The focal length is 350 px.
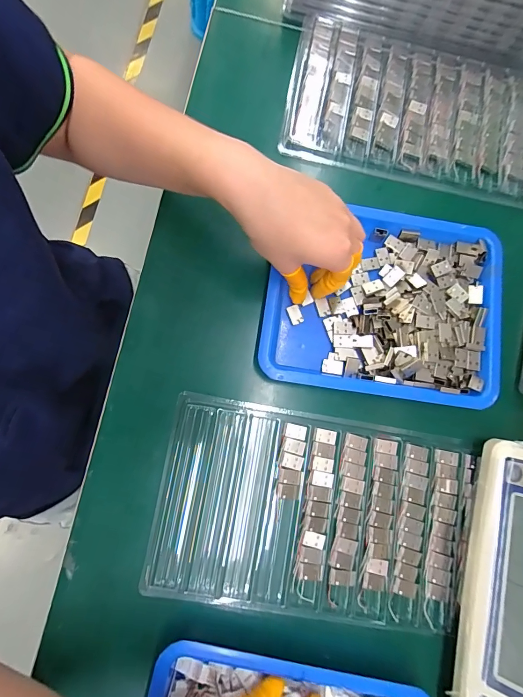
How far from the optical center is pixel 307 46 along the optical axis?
390 mm

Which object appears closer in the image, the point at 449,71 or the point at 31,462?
the point at 31,462

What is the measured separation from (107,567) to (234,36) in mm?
560

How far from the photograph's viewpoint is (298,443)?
31.1cm

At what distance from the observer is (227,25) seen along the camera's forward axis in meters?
0.402

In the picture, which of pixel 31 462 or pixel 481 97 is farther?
pixel 481 97

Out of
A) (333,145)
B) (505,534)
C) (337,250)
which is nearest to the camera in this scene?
(337,250)

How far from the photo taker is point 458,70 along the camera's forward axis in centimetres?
38.8

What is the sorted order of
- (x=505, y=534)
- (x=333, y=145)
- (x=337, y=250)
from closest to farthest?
(x=337, y=250), (x=505, y=534), (x=333, y=145)

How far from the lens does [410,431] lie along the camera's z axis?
32.7cm

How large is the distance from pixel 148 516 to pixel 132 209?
4.604 feet

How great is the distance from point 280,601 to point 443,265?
1.087 feet

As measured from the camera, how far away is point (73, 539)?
11.48 inches

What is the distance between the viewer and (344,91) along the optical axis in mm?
371

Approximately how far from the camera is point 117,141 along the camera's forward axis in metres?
0.271

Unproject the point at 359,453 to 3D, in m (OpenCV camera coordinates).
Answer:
(0.087, 0.094, 0.315)

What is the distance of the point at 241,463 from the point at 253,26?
47.5cm

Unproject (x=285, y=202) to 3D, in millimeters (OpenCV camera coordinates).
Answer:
(16, -98, 236)

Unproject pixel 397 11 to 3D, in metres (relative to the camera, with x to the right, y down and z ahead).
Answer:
(0.143, -0.353, 0.371)

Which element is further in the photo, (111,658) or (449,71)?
(449,71)

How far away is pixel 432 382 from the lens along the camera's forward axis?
1.048ft

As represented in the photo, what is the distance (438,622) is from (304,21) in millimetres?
605

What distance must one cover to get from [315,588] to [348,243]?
0.280 metres
